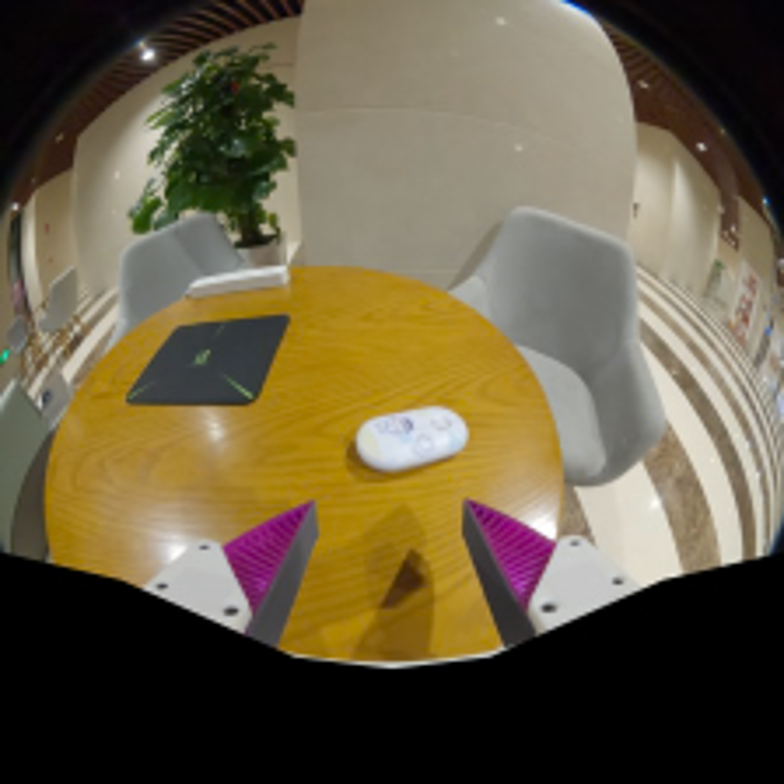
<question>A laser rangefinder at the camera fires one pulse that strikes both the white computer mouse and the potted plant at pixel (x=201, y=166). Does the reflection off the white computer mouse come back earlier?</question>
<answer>Yes.</answer>
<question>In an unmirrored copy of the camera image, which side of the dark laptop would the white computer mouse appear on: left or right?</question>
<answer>Right.</answer>
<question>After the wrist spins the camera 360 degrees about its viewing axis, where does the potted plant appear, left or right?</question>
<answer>Left.</answer>
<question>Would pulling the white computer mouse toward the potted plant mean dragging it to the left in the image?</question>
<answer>Yes.</answer>
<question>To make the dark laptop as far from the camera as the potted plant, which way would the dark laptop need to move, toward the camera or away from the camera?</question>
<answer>Away from the camera.</answer>
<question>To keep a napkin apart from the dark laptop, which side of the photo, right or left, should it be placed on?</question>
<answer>Right.</answer>
